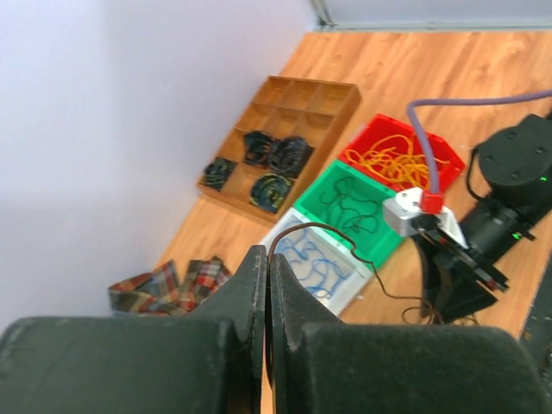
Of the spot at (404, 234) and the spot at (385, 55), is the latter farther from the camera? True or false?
True.
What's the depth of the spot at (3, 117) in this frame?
About 57.5 cm from the camera.
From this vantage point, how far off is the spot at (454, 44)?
The depth is 80.6 cm.
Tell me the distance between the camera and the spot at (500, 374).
It's roughly 3.2 cm from the lens.
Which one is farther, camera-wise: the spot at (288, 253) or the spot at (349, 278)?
Farther: the spot at (288, 253)
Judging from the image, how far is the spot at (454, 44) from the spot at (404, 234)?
About 63.6 cm.
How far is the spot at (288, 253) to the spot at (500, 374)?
Just about 69.8 cm.
